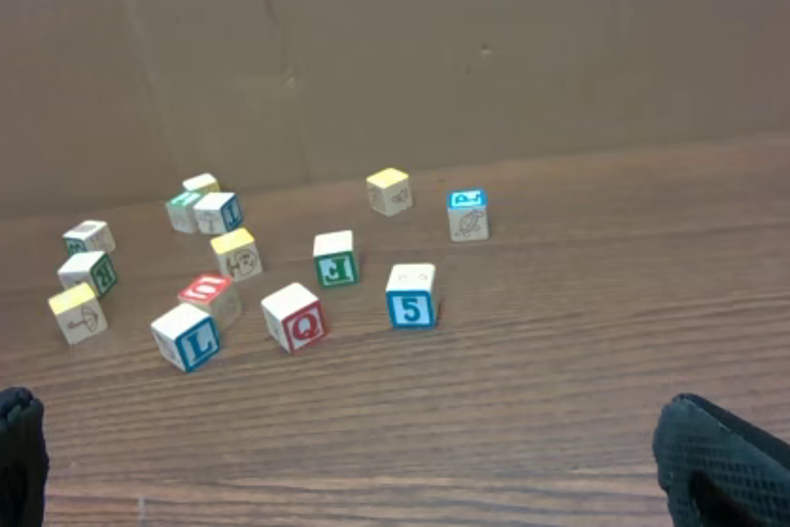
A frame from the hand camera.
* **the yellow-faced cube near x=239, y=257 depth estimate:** 49.0 cm.
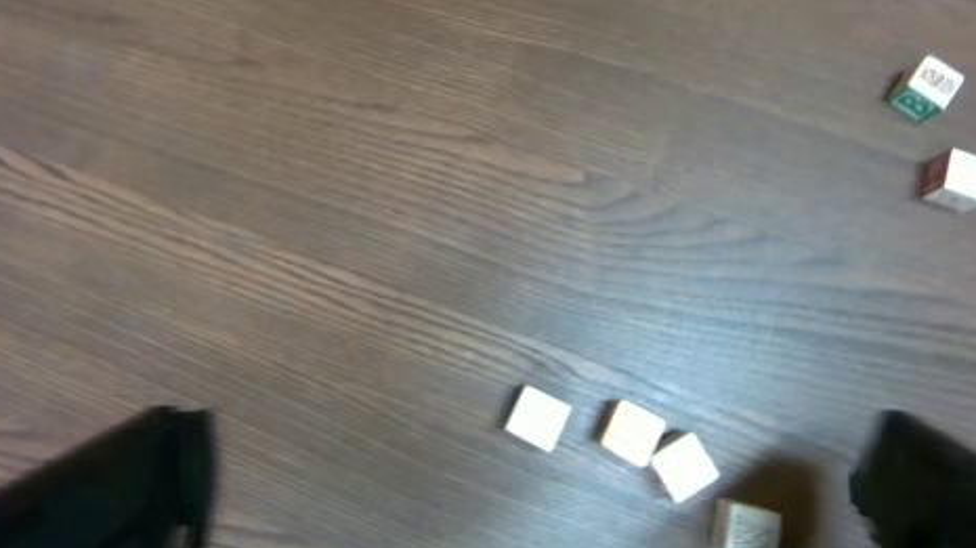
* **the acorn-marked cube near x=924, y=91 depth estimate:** 47.1 cm.
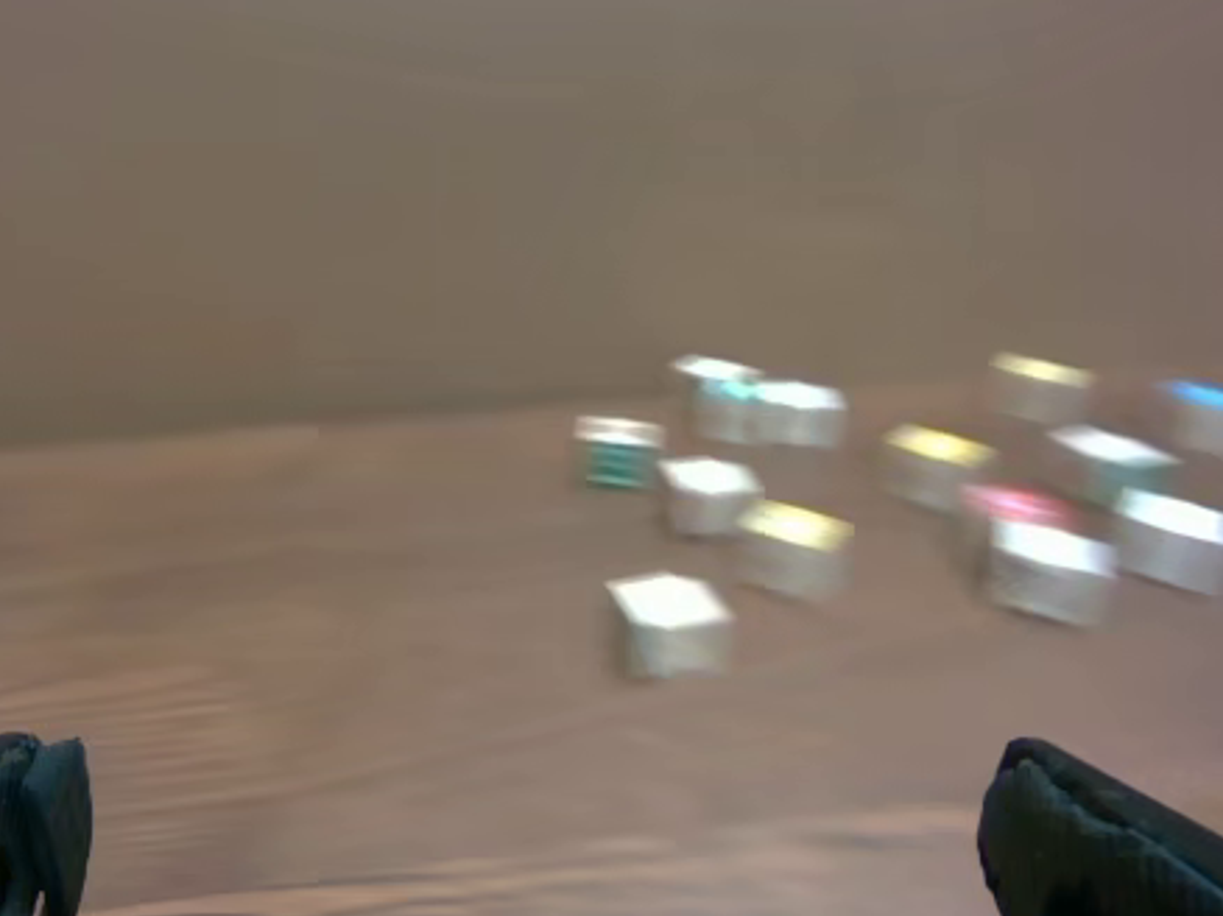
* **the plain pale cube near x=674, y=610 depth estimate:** 37.0 cm.
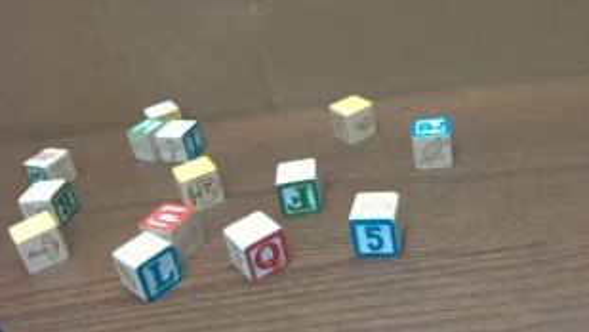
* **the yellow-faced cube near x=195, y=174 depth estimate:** 48.8 cm.
